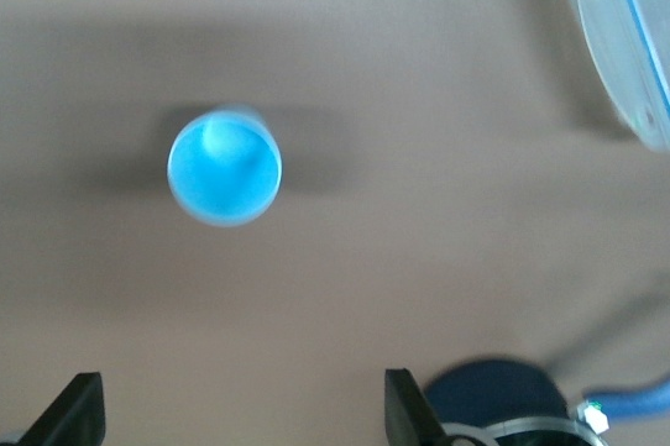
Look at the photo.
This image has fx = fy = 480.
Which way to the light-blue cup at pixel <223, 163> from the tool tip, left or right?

Left

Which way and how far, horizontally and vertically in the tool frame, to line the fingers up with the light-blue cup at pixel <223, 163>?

1.3 in left, then 2.5 in up

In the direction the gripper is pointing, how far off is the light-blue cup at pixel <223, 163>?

9.6 in

